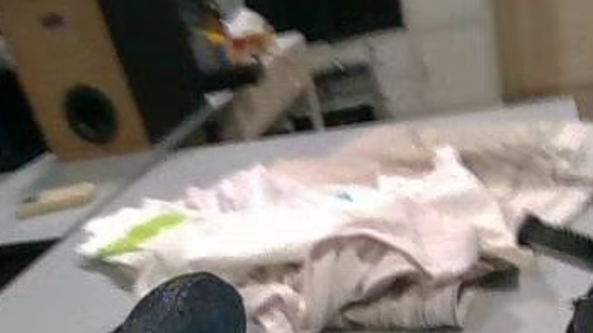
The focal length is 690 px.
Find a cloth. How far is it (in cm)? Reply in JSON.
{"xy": [372, 235], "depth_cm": 59.9}
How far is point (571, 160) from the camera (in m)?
0.76
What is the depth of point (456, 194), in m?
0.69
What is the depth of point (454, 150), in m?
0.81
